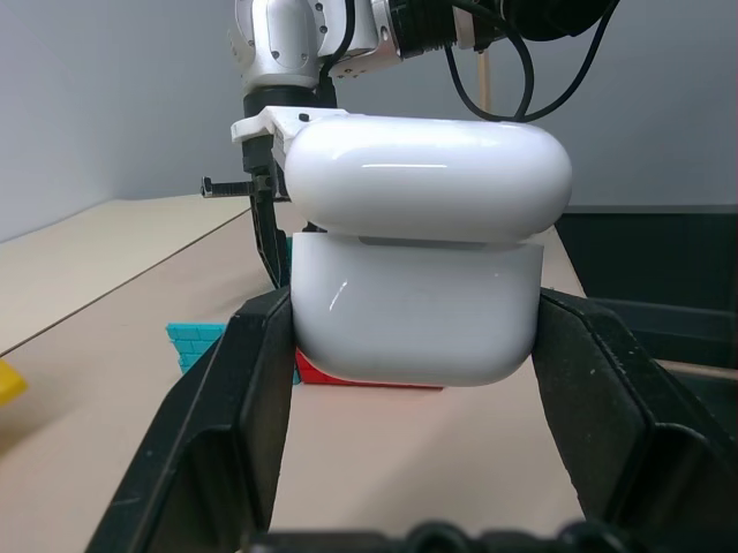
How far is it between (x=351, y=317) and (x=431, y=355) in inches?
0.66

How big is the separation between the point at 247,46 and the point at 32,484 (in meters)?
0.249

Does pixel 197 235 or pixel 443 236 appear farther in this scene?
pixel 197 235

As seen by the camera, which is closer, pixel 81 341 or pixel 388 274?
pixel 388 274

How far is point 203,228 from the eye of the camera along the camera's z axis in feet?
1.867

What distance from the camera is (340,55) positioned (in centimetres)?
29.7

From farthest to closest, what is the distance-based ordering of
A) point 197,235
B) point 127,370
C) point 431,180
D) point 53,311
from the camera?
point 197,235 > point 53,311 > point 127,370 > point 431,180

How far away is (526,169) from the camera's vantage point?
73 mm

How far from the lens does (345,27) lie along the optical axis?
0.289 metres

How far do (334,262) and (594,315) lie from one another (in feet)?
0.151

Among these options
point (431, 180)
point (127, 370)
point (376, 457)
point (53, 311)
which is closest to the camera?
point (431, 180)

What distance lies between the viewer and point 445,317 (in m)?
0.086

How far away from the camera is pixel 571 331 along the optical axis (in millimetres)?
76

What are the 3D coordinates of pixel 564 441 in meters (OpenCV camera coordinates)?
(0.034, 0.028, 0.078)

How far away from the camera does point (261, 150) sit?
11.20 inches

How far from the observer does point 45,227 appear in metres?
0.748

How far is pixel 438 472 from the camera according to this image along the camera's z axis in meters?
0.156

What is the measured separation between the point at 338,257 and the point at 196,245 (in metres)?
0.460

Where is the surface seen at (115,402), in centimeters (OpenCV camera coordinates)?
(-13.1, 6.4, 23.2)

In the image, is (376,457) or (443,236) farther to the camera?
(376,457)

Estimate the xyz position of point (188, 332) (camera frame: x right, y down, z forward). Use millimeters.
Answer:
(-93, 28, 232)

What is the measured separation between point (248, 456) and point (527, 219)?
2.26 inches
